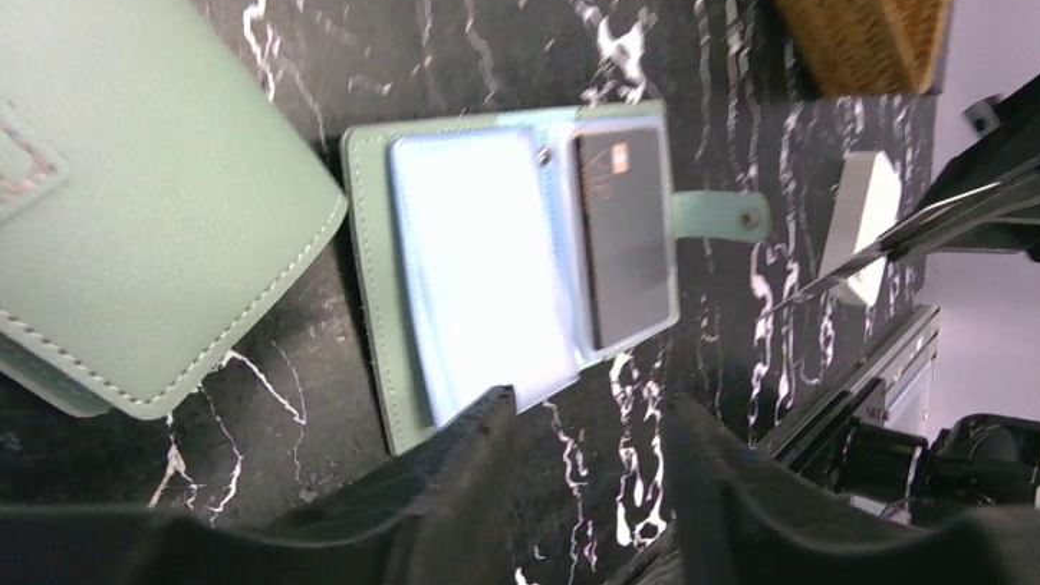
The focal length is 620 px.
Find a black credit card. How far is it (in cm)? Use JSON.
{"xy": [619, 154], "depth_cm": 24.9}
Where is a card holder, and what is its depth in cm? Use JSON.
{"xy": [471, 230], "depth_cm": 19.9}
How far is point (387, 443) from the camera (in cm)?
19.6
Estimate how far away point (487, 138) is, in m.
0.200
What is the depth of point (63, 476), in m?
0.138
